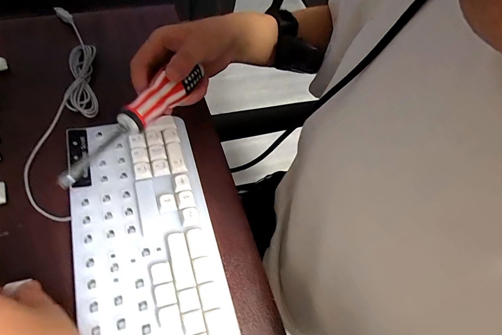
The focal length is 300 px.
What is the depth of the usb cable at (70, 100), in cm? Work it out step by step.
Edge pixels: (72, 16), (37, 212)
Real size: about 22.7 cm
Size in pixels = sqrt((72 - 37)^2 + (212 - 16)^2) = 199 px
Distance = focal length * real size / size in pixels = 300 * 22.7 / 199 = 34.2 cm
